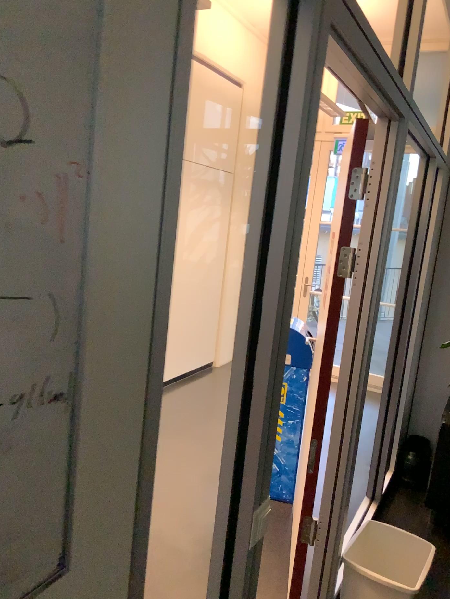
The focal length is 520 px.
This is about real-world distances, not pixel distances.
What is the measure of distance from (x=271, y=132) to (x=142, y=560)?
0.80 m

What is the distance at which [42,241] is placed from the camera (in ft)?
1.46

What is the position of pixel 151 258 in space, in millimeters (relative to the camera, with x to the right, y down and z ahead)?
(-89, -50, 632)

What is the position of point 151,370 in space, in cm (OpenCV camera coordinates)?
(-10, 9, 68)

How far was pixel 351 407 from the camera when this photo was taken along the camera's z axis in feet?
6.66

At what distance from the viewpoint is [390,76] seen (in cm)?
165

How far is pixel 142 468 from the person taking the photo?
0.69 m

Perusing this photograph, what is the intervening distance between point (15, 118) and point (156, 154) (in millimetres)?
221

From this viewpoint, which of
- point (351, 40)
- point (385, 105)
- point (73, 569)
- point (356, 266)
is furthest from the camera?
point (356, 266)

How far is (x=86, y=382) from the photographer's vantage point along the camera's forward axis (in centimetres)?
54

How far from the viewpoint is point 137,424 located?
66 cm

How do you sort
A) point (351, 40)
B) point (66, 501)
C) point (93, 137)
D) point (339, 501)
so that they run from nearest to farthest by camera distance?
1. point (93, 137)
2. point (66, 501)
3. point (351, 40)
4. point (339, 501)

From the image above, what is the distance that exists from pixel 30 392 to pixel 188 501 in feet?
9.73

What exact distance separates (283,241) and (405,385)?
2367mm

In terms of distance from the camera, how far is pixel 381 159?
6.20 feet

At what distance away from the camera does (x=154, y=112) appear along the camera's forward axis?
580 mm

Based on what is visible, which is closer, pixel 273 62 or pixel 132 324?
pixel 132 324

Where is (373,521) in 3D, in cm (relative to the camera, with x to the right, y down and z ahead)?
(75, 112, 264)

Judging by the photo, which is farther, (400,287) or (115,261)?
(400,287)

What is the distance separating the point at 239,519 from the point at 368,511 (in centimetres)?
189

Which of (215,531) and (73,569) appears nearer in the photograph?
(73,569)

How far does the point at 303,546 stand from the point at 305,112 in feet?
6.03

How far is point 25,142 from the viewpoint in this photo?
0.41 meters
